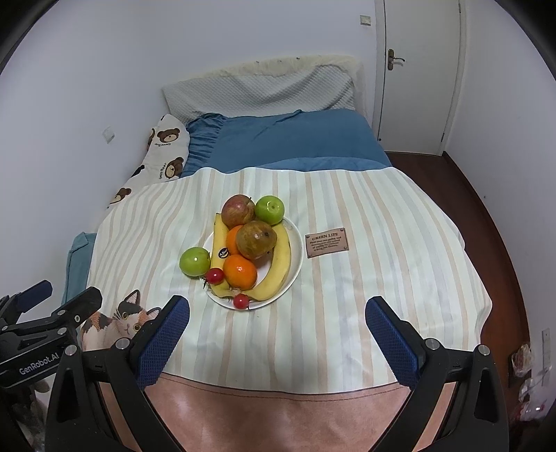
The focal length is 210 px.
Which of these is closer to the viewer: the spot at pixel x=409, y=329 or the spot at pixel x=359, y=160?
The spot at pixel x=409, y=329
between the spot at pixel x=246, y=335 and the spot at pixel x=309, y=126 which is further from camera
The spot at pixel x=309, y=126
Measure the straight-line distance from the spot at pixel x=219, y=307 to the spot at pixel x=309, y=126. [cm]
Around 121.4 cm
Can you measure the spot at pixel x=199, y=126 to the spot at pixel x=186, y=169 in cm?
Around 47.2 cm
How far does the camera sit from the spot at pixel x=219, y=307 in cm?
Around 33.1 cm
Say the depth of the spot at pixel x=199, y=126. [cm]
Around 133.3 cm
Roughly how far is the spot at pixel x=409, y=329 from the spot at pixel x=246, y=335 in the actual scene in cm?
Around 27.0 cm
